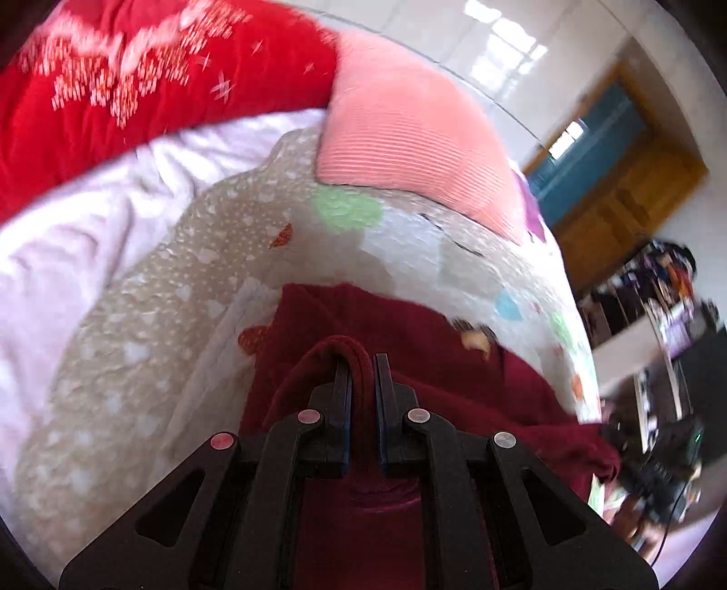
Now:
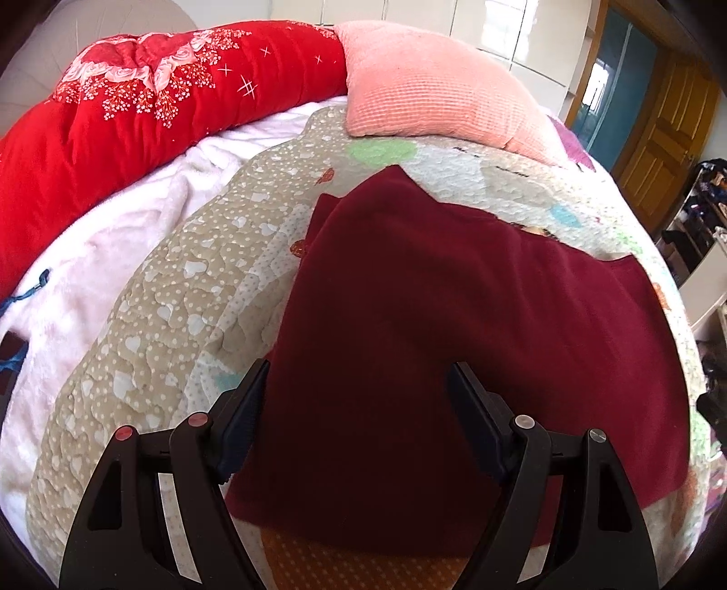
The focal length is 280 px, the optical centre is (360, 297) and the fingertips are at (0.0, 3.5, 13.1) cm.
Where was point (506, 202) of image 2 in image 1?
[457, 291]
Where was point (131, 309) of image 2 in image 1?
[73, 394]
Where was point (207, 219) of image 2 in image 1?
[149, 279]
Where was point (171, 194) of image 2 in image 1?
[110, 224]
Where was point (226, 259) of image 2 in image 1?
[171, 346]
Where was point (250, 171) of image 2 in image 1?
[201, 211]
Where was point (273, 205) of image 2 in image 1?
[222, 273]
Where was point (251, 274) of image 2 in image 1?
[197, 369]
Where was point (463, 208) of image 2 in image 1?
[413, 307]
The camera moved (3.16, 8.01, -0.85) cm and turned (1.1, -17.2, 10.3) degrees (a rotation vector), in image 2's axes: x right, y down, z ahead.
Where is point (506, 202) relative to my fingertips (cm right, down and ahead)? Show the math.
Same point in image 1: (457, 291)
Lens distortion: too large to triangulate
Depth ~ 27.7 cm
Right of the camera ~ 16.9 cm
Down from the camera ~ -10.9 cm
Offset = (right, down, depth) - fingertips = (16.9, -10.9, 27.7) - (0.0, 3.5, 13.1) = (16.9, -14.4, 14.6) cm
Between the fingers? no
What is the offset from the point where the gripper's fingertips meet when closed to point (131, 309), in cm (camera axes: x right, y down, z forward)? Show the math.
Same point in image 1: (73, 394)
Lens distortion: too large to triangulate
Depth ~ 14.7 cm
Right of the camera ~ -15.9 cm
Down from the camera ~ 0.9 cm
Offset = (right, down, depth) - fingertips = (-15.9, 0.9, 14.7) - (0.0, 3.5, 13.1) = (-15.9, -2.6, 1.6) cm
Between the fingers? no
